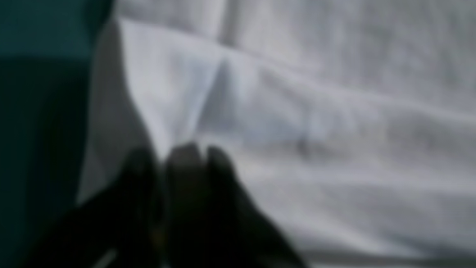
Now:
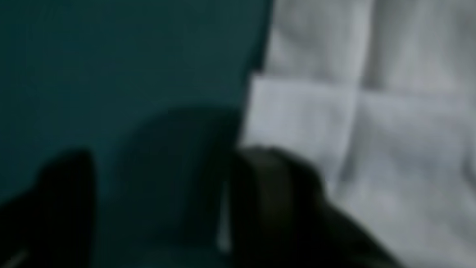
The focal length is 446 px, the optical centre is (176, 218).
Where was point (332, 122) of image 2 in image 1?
[194, 73]
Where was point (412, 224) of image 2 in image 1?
[263, 187]
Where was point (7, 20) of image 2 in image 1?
out of view
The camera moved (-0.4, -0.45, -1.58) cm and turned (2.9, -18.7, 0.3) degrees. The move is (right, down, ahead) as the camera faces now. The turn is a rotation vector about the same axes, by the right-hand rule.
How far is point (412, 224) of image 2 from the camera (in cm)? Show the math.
In image 1: (263, 187)
Lens distortion: small
Corrected for the turn = (263, 187) rotated by (-2.9, 18.7, -0.3) degrees = (430, 206)
Disparity in x = 430 - 412 = 18 px
Pixels from centre = 430 - 176 = 254 px
Depth = (focal length × move right - pixels from centre × move ahead) / disparity = (446 × (-0.4) - 254 × (-1.58)) / 18 = (-178.4 - (-401.32)) / 18 = 222.92 / 18 = 12.4 cm
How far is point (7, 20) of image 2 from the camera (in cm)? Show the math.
In image 1: out of view, so can't triangulate
Estimated depth ≈ 13.6 cm
